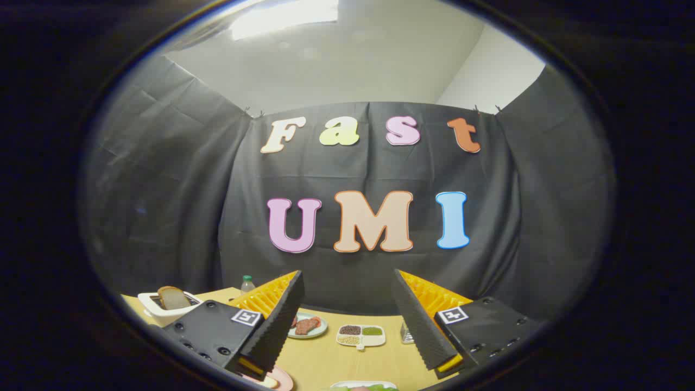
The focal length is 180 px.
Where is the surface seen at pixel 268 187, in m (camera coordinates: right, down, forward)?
(-0.465, -0.095, 0.912)

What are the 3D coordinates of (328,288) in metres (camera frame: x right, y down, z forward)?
(-0.108, 0.455, 0.732)

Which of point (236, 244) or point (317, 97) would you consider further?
point (317, 97)

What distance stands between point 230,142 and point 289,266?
3.335ft

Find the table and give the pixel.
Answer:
(326, 359)

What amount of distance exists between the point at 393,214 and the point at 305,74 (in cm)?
216.8

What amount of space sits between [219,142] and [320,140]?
710mm

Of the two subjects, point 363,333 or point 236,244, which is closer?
point 363,333

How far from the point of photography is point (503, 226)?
647 mm

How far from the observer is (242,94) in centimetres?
165.4

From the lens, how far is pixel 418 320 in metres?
0.07

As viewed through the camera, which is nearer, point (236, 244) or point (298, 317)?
point (298, 317)

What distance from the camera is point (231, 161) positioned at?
3.175ft

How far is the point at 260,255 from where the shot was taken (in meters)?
0.80

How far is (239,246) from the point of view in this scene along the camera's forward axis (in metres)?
0.81

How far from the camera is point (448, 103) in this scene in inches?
66.53

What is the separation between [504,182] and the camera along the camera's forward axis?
0.68m

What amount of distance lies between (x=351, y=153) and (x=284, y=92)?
1907 mm
